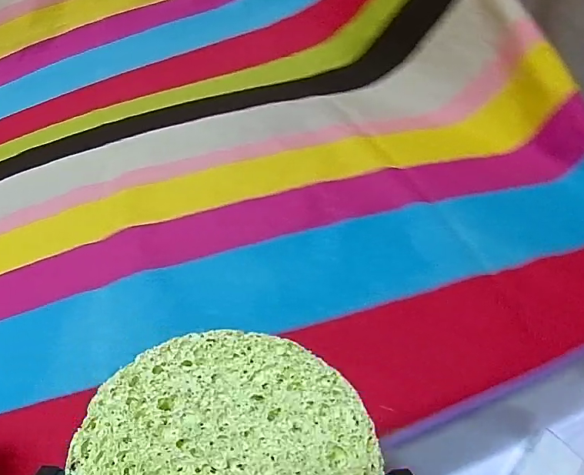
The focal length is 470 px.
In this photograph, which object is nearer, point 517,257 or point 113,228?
point 517,257

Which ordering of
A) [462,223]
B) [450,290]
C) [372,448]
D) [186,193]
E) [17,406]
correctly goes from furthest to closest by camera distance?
[186,193]
[462,223]
[450,290]
[17,406]
[372,448]

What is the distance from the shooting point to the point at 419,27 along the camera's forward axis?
39.7 cm

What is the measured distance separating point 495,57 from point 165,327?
0.330 meters

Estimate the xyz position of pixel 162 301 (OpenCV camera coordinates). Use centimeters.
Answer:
(-6.7, 3.2, 23.7)

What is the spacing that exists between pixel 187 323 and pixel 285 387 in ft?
0.418

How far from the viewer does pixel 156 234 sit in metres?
0.277

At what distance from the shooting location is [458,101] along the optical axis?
37.9 cm

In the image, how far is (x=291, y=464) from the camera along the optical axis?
9.4 cm

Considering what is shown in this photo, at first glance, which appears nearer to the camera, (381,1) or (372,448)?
(372,448)

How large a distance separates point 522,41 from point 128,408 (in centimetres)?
37.8

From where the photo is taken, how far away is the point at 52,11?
0.487 meters

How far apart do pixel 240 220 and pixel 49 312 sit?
4.83 inches

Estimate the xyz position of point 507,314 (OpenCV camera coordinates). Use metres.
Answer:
(0.113, 0.034, 0.227)

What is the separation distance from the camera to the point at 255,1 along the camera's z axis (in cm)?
51.6

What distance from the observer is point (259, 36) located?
0.493m

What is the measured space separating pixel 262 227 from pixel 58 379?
0.463 ft

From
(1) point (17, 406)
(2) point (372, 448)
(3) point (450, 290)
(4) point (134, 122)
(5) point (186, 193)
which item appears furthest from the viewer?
(4) point (134, 122)

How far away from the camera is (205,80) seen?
1.478ft

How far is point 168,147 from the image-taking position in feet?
1.160

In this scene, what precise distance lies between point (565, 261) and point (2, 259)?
0.356 metres

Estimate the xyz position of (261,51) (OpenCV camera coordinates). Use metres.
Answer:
(-0.026, -0.198, 0.477)

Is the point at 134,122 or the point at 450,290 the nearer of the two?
the point at 450,290
